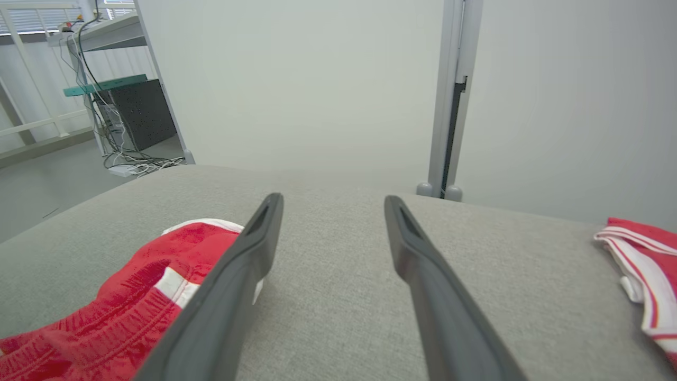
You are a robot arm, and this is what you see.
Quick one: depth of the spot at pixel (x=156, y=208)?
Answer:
0.403 metres
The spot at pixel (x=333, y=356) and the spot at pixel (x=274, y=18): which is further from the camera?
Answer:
the spot at pixel (x=274, y=18)
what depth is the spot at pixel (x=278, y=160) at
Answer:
0.880 metres
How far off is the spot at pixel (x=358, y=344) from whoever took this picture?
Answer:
0.195 metres
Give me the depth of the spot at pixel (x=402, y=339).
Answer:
0.195 metres
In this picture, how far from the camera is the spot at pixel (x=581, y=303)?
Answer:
0.211 metres
